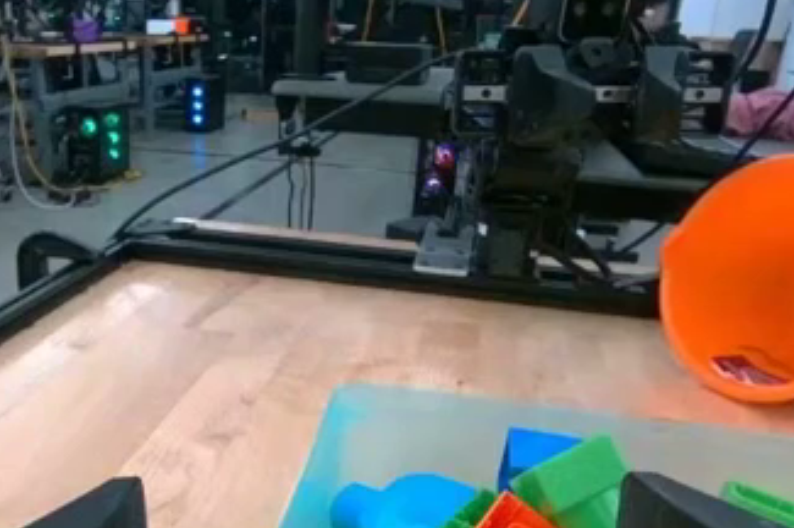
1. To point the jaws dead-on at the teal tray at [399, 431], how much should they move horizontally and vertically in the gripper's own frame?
Right 1.4 inches, then down 4.3 inches.
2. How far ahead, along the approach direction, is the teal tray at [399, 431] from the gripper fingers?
About 10.2 inches.
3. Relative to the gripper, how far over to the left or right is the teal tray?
Right 1.4 inches.
